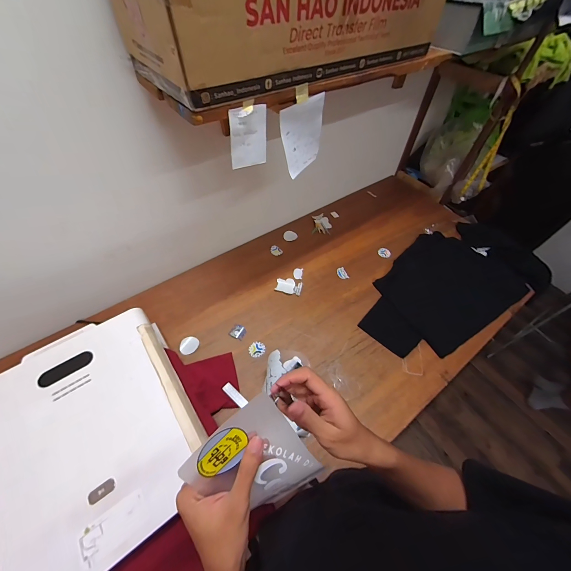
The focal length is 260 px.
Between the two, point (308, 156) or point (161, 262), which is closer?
point (308, 156)

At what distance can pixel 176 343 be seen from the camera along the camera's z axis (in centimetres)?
87.5

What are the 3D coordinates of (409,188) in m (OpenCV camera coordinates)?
(0.693, -0.542, 1.445)

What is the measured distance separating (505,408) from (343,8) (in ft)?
6.819

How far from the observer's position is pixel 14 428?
0.570 m

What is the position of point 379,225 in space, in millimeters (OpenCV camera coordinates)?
(450, -288, 1241)

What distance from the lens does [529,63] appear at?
957 millimetres

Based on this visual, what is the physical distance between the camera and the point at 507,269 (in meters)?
1.055

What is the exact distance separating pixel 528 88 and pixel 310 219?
0.966 m

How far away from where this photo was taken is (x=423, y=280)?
140.6cm

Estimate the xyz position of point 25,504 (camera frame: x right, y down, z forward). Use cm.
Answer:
(-50.0, 42.2, 49.8)

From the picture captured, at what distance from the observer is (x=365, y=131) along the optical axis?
1.470 m

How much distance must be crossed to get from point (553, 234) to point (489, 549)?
2.512 metres

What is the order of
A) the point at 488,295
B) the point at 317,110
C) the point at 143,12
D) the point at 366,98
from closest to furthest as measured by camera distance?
1. the point at 143,12
2. the point at 317,110
3. the point at 488,295
4. the point at 366,98

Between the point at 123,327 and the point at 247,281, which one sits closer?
the point at 123,327

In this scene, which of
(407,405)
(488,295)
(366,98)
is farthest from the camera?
(366,98)

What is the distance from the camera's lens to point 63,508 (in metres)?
0.497

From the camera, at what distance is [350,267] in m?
1.091

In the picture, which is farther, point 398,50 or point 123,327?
point 123,327

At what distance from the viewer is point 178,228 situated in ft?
3.365

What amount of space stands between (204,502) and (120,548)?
1.337 feet

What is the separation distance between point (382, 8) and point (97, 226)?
0.981 metres

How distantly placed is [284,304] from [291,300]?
0.034m
